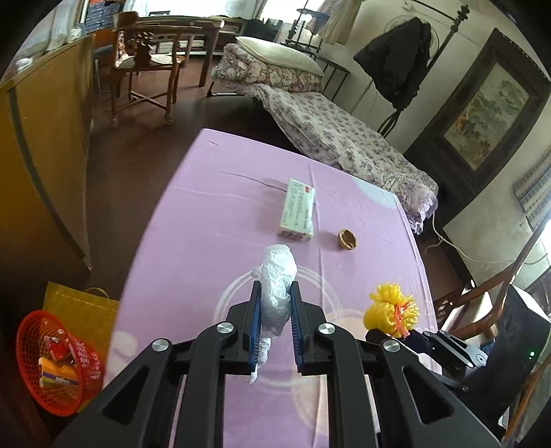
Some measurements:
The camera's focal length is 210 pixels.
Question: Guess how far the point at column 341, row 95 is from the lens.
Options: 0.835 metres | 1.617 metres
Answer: 1.617 metres

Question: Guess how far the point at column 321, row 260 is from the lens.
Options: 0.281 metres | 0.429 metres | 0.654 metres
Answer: 0.281 metres

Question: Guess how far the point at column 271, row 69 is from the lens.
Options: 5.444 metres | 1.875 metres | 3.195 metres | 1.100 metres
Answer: 1.100 metres

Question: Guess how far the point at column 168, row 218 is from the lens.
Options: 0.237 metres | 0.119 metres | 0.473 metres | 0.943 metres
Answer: 0.237 metres

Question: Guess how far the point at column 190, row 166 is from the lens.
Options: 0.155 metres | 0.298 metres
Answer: 0.298 metres

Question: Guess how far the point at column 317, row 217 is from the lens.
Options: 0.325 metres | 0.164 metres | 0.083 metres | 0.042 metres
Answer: 0.325 metres

